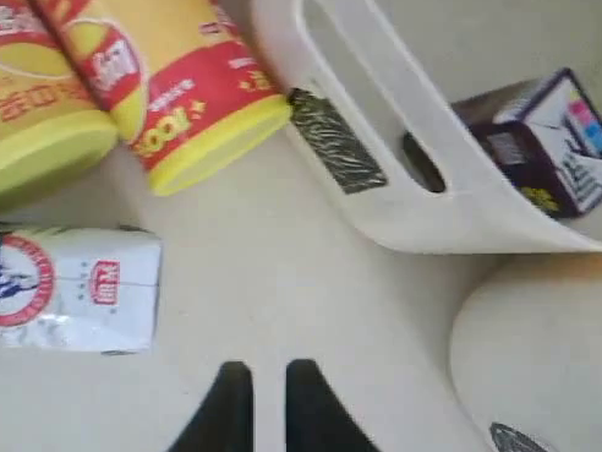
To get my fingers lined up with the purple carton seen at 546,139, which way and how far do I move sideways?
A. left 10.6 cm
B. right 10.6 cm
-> B. right 10.6 cm
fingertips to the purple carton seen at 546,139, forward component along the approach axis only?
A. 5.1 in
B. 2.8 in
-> A. 5.1 in
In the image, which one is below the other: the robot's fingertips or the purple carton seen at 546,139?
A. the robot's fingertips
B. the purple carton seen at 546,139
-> A. the robot's fingertips
